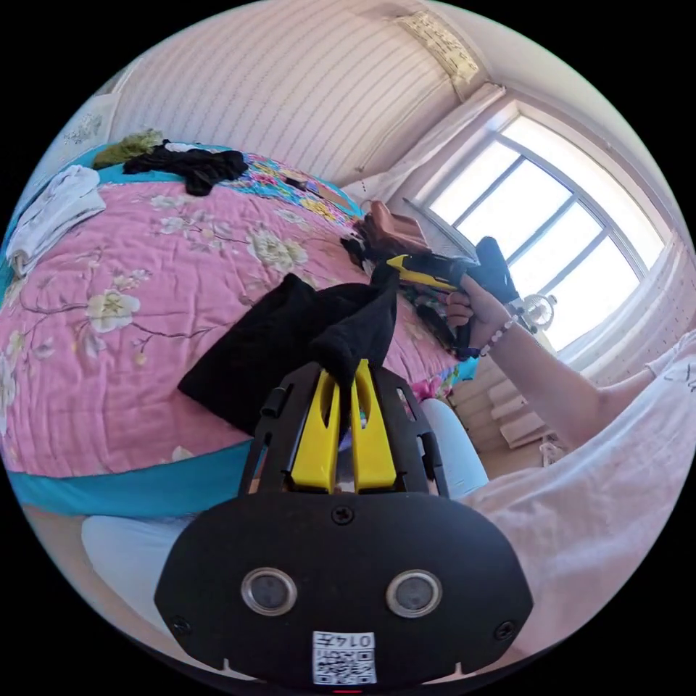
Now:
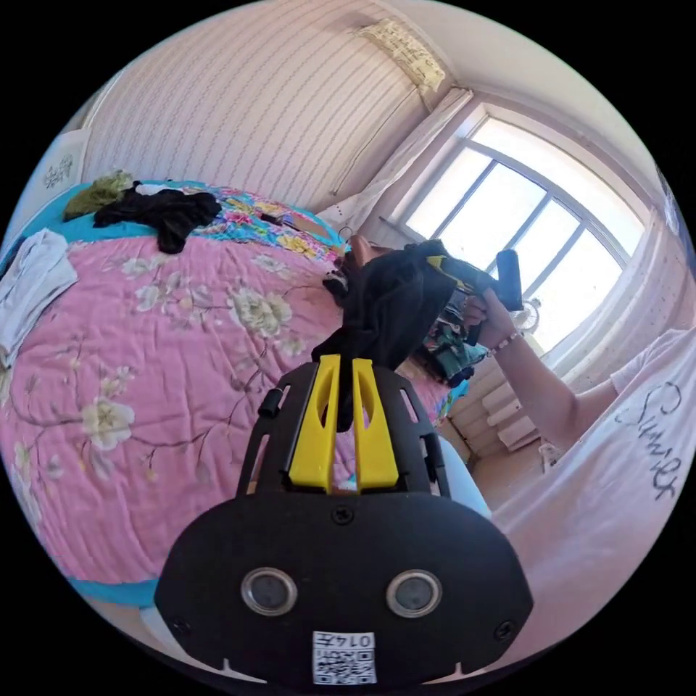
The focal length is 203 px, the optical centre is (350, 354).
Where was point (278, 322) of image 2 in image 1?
[292, 261]
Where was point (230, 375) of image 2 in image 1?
[240, 292]
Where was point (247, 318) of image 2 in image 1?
[263, 254]
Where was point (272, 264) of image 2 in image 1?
[293, 217]
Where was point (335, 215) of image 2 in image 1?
[359, 191]
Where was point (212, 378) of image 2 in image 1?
[222, 290]
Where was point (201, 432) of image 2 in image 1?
[201, 329]
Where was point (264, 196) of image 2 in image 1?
[290, 165]
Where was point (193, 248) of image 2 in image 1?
[218, 194]
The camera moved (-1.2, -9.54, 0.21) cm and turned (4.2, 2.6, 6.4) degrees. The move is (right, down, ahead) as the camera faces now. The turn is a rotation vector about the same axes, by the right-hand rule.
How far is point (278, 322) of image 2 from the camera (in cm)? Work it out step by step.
Same point in image 1: (292, 261)
Lens distortion: too large to triangulate
Depth by eye ≈ 44.1 cm
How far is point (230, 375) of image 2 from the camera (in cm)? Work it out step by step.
Same point in image 1: (240, 292)
Lens distortion: too large to triangulate
Depth by eye ≈ 29.9 cm
